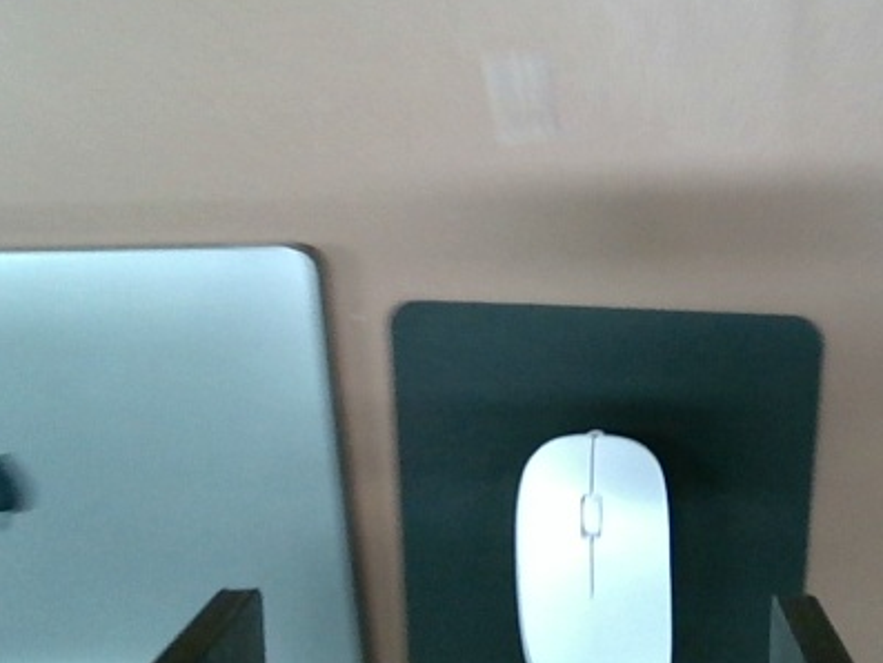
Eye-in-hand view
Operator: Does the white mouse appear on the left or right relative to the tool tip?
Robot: Right
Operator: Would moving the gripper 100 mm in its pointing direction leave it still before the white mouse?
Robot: Yes
